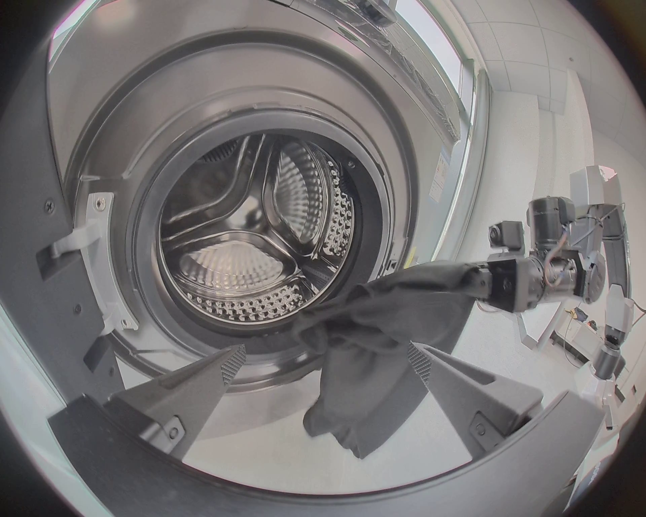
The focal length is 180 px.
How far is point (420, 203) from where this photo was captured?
0.26 m

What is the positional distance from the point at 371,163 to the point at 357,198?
0.267 ft

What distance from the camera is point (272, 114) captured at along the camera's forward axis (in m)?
0.11

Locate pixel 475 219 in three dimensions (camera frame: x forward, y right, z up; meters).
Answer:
(1.595, 1.778, 0.446)

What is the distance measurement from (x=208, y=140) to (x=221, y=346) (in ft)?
0.74

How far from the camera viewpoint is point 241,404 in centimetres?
22.4

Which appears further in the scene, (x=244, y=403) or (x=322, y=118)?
(x=244, y=403)

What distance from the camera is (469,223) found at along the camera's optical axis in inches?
65.03

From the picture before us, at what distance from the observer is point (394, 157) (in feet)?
0.66

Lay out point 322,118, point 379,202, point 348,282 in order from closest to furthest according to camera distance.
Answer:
point 322,118 → point 379,202 → point 348,282

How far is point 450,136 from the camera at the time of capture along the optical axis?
0.24 meters

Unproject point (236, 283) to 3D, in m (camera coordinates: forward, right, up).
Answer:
(0.464, -0.243, -0.073)

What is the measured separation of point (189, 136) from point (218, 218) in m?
0.31

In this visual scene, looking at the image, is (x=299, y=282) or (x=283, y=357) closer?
(x=283, y=357)

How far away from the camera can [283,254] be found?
51.8 cm

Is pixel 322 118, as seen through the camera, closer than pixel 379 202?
Yes

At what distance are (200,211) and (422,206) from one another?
0.45 metres

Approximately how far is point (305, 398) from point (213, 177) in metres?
0.54

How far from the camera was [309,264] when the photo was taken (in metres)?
0.55

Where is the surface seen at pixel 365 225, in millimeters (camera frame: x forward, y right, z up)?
(272, 70, 53)

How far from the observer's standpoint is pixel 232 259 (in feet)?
1.41

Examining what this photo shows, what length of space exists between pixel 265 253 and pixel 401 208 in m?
0.37

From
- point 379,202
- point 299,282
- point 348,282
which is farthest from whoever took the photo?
point 299,282
